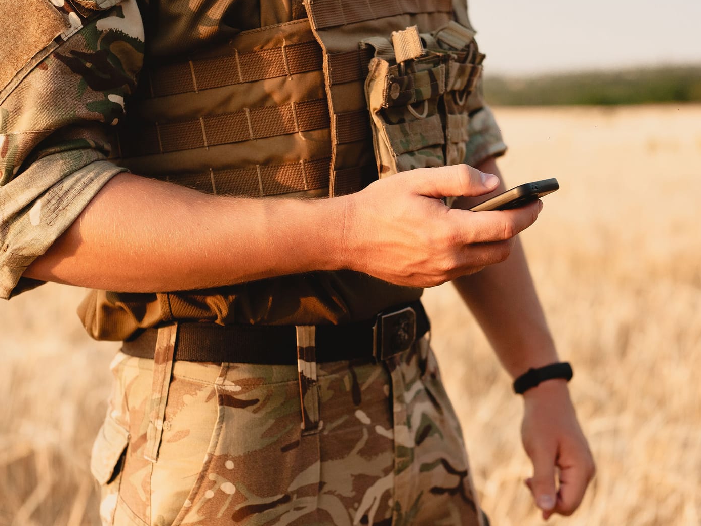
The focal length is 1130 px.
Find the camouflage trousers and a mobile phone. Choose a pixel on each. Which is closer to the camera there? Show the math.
Camouflage trousers: pixel (284, 447), depth ≈ 115.0 cm
Mobile phone: pixel (518, 195), depth ≈ 98.2 cm
Comparison: 98.2 < 115.0
Answer: mobile phone
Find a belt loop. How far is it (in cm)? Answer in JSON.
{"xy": [160, 388], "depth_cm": 113.9}
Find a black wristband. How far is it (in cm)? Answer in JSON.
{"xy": [542, 376], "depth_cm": 141.8}
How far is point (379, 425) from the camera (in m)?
1.220
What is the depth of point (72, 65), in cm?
100.8
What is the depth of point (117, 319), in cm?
119.1
